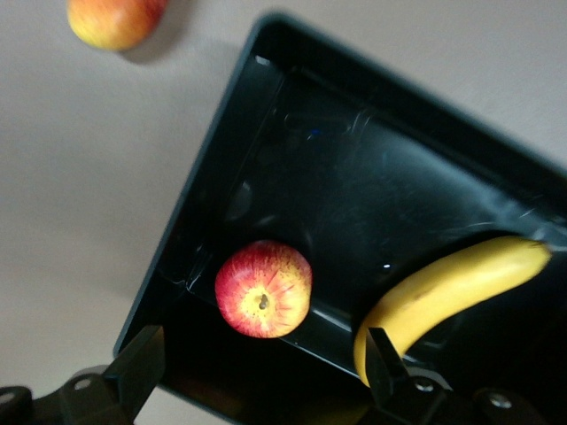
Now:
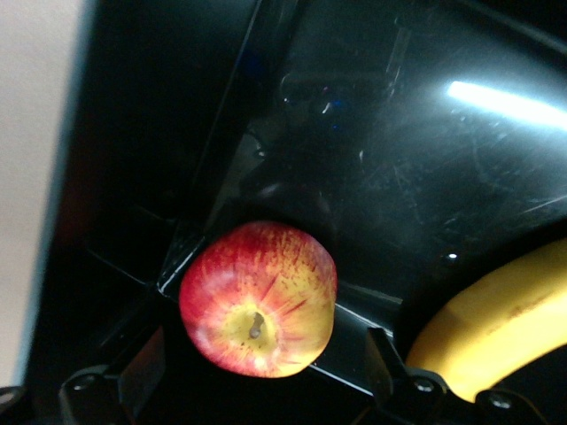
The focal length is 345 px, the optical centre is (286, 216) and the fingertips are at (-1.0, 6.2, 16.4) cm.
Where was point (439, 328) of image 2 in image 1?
[375, 312]
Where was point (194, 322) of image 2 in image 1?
[225, 299]
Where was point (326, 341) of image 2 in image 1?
[305, 312]
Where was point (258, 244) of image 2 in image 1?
[266, 252]
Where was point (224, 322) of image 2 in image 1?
[244, 299]
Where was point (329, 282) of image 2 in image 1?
[307, 277]
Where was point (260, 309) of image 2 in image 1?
[266, 290]
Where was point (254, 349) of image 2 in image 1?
[261, 317]
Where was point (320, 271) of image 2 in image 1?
[302, 270]
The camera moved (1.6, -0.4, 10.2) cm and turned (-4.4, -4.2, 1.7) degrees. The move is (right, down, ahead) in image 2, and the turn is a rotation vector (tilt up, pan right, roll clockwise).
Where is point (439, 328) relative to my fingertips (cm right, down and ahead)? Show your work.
Match in image 1: (375, 312)
Lens distortion: small
Corrected for the turn = (375, 312) rotated by (4.4, 4.2, -1.7) degrees = (403, 283)
Shift in y = 283 - 328 = -45 px
Pixels from centre = 283 - 216 = 67 px
Depth = (focal length · move down - pixels from centre · move ahead) / shift = (345 · (-0.4) - 67 · 10.2) / (-45) = (-138 - 683.4) / (-45) = -821.4 / (-45) = 18.3 cm
Right of the camera ≈ 8.2 cm
Down from the camera ≈ 6.0 cm
Offset = (right, down, depth) - fingertips = (8.2, 6.0, 18.3) - (-1.0, 6.2, 16.4) = (9.2, -0.2, 1.9) cm
Would closing now pinch that exact spot? no
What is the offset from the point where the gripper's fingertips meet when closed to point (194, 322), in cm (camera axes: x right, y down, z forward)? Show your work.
Match in image 1: (225, 299)
Lens distortion: small
Corrected for the turn = (225, 299) rotated by (4.4, 4.2, -1.7) degrees = (254, 272)
Shift in x = 254 - 194 = 60 px
Pixels from centre = 254 - 286 = -32 px
Depth = (focal length · move right - pixels from centre · move ahead) / shift = (345 · 1.6 - (-32) · 10.2) / 60 = (552 - (-326.4)) / 60 = 878.4 / 60 = 14.6 cm
Right of the camera = (x - centre x) · depth / focal length = (194 - 286) · 14.6 / 345 = -3.9 cm
Down from the camera = (y - centre y) · depth / focal length = (322 - 216) · 14.6 / 345 = 4.5 cm
Offset = (right, down, depth) - fingertips = (-3.9, 4.5, 14.6) - (-1.0, 6.2, 16.4) = (-2.9, -1.7, -1.8) cm
Would closing now pinch that exact spot? no
